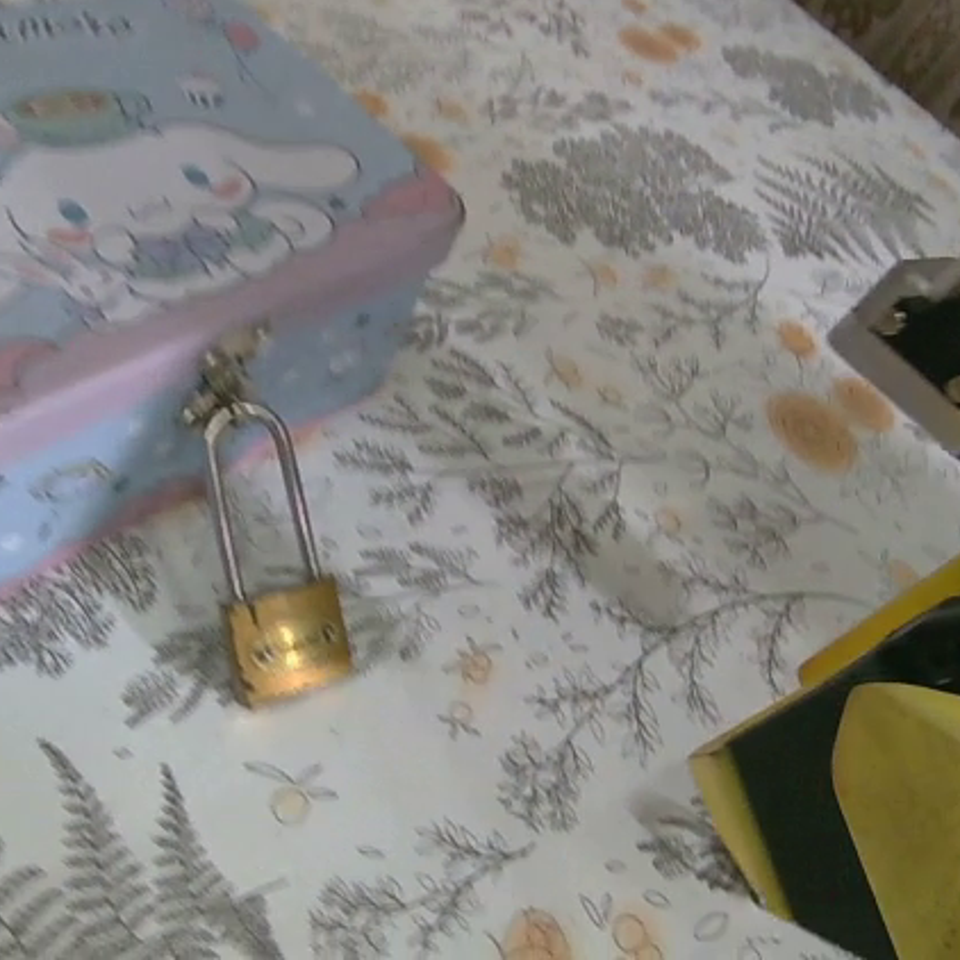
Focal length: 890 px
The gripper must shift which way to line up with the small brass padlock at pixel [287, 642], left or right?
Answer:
left
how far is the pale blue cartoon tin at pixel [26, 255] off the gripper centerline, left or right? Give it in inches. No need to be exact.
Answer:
left by 3in
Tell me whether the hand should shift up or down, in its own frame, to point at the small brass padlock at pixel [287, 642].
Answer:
down
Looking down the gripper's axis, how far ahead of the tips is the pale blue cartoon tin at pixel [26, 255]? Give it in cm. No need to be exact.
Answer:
12cm
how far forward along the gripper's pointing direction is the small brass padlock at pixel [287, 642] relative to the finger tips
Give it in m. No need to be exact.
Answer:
0.10m
